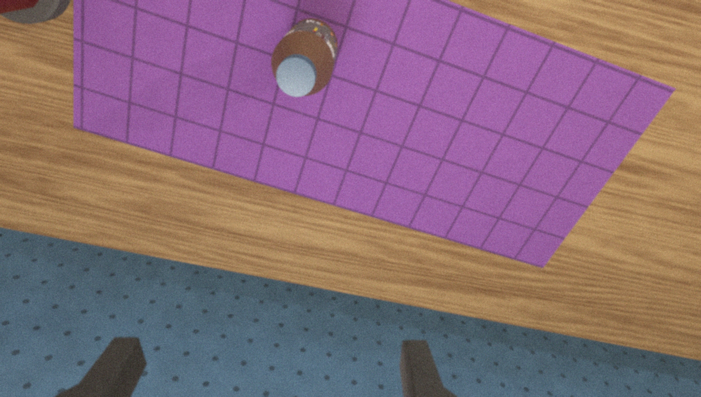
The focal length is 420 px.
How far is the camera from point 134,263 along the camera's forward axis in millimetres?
814

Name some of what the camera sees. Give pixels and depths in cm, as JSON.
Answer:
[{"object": "bottle", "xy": [305, 58], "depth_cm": 32.6}]

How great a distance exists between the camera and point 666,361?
92.2cm

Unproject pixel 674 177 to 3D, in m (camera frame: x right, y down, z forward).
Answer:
(0.383, -0.025, 0.501)

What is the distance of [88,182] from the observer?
526mm

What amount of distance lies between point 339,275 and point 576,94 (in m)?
0.366

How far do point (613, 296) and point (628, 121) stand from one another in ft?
0.879

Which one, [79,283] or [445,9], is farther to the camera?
[79,283]

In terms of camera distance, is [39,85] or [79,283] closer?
[39,85]

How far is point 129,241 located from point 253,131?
0.809 ft

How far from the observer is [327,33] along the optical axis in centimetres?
39.2

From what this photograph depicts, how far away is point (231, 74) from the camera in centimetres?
45.1

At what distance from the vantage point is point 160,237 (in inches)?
22.31

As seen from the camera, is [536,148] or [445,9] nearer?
[445,9]

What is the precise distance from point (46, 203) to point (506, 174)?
0.579 m

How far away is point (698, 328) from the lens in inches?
24.64

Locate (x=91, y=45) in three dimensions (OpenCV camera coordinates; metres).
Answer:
(-0.270, -0.159, 0.440)

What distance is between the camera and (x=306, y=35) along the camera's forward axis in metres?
0.345
